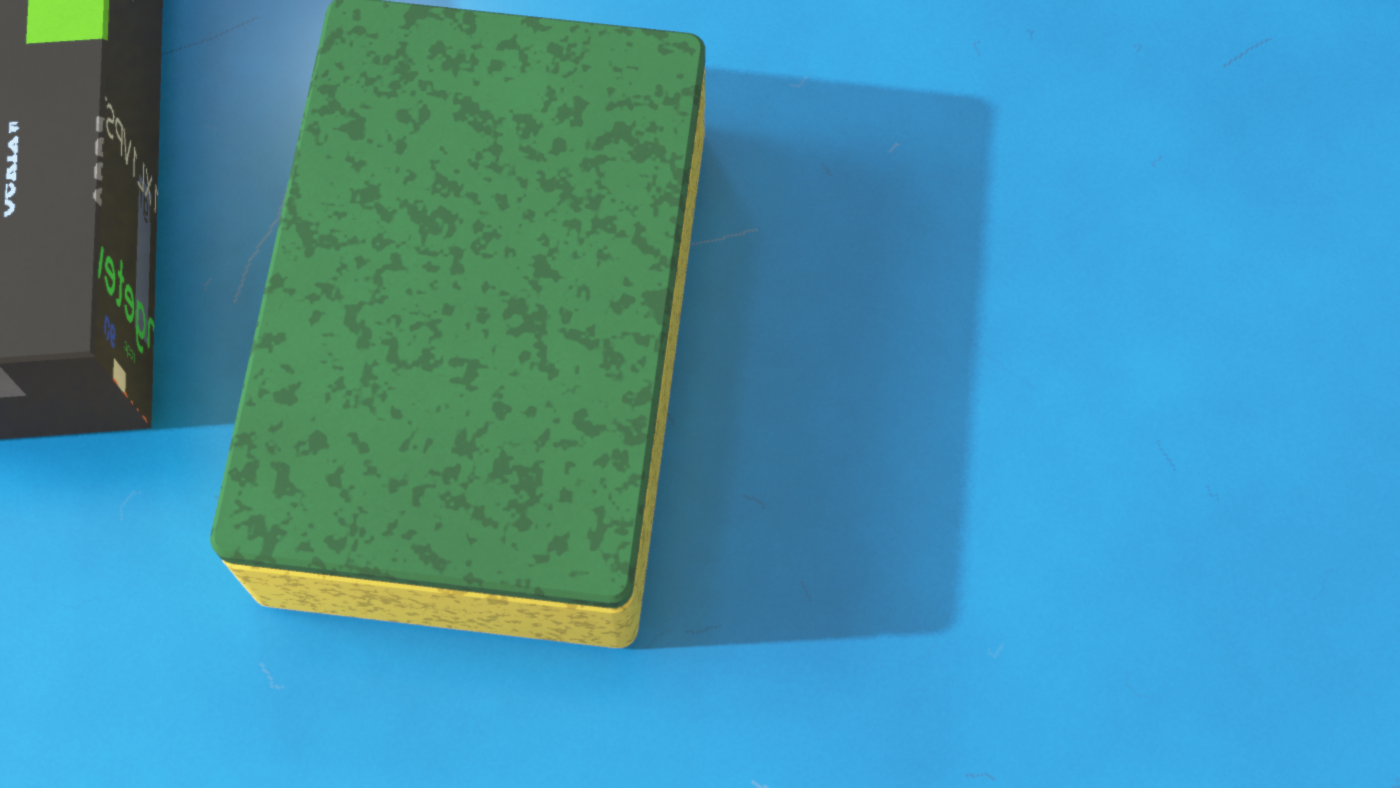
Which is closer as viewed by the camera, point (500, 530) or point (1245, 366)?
point (500, 530)

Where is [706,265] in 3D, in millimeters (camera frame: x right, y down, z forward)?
(1, -26, 387)

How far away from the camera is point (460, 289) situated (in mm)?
345

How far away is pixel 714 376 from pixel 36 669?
0.464ft

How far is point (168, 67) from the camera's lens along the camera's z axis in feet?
1.324

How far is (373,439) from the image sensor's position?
33.5 centimetres

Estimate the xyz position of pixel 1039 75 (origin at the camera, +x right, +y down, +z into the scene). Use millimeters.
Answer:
(73, -68, 404)

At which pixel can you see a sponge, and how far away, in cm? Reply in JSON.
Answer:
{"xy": [470, 325], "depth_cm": 34.2}

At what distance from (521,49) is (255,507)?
10.2 cm

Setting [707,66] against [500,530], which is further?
[707,66]

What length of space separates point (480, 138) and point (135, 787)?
13.6cm

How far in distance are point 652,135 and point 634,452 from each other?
6.3 centimetres

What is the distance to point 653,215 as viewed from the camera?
13.80 inches

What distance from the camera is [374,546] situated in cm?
32.7

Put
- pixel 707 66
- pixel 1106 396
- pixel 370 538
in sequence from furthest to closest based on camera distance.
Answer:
1. pixel 707 66
2. pixel 1106 396
3. pixel 370 538

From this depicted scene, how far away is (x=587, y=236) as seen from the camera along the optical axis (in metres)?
0.349

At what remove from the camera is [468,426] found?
1.101 feet

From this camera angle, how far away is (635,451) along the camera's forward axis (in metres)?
0.334
